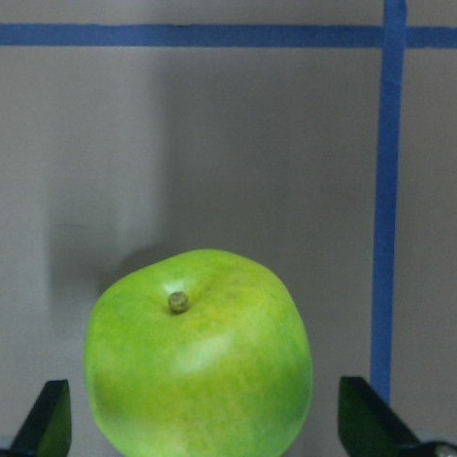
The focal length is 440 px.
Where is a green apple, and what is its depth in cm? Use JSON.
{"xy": [199, 367], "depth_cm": 13.6}
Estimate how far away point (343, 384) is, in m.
0.141
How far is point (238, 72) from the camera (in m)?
0.194
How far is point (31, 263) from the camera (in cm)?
20.0
